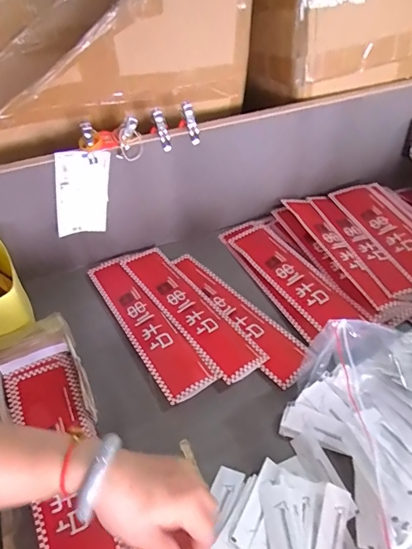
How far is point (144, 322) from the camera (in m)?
0.596
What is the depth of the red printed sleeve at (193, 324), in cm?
61.7
